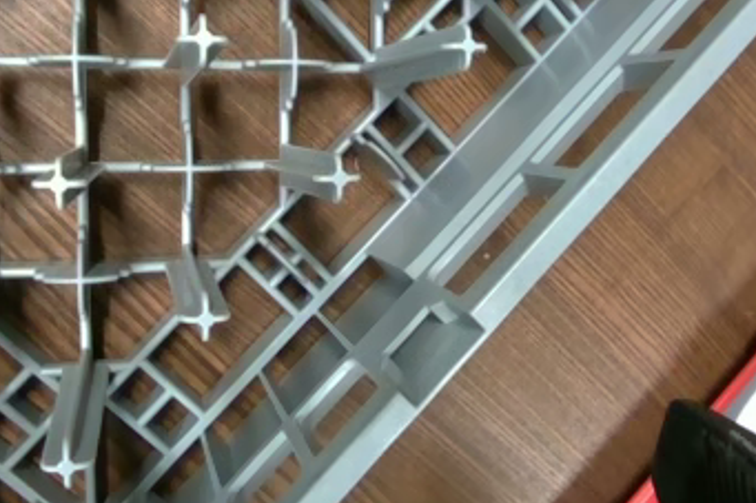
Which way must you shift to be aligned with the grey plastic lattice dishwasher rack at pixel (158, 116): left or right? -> left
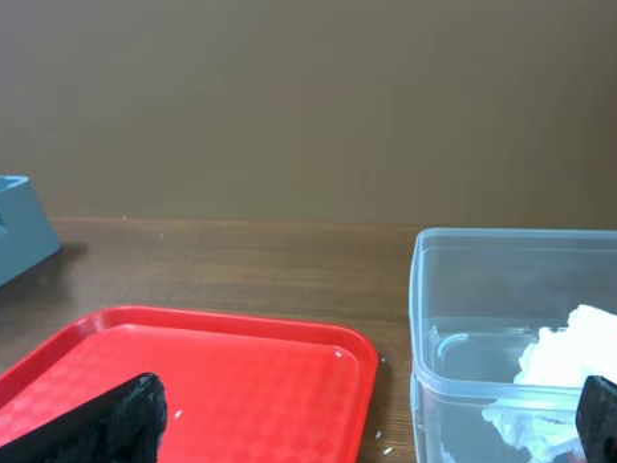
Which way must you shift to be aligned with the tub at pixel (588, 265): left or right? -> right
